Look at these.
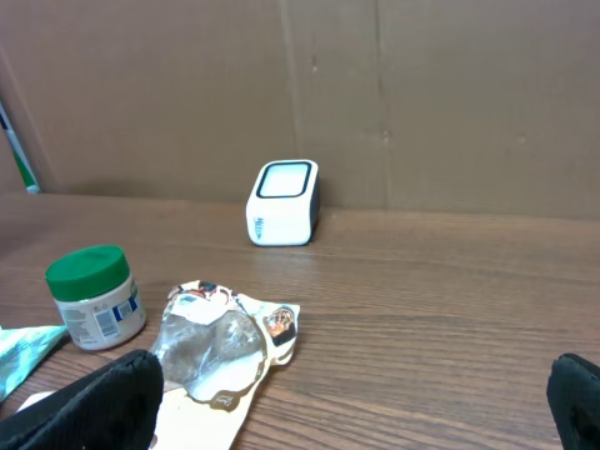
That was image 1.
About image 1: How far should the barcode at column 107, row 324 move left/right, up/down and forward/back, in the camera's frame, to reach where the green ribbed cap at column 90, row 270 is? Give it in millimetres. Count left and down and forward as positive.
[+9, -52, -10]

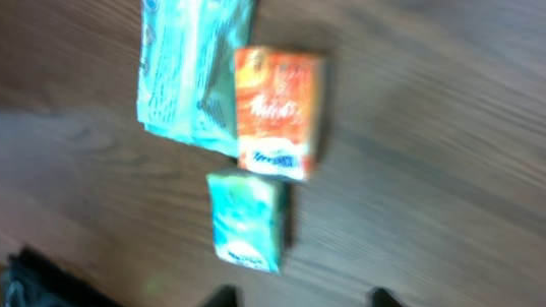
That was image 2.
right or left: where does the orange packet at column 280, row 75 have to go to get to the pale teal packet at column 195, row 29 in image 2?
left

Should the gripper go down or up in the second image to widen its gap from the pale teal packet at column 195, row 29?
down

